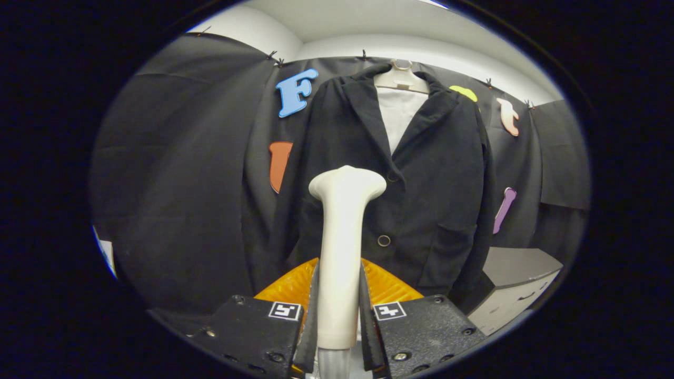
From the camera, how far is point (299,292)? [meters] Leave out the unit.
0.088
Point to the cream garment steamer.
(342,231)
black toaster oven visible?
No.
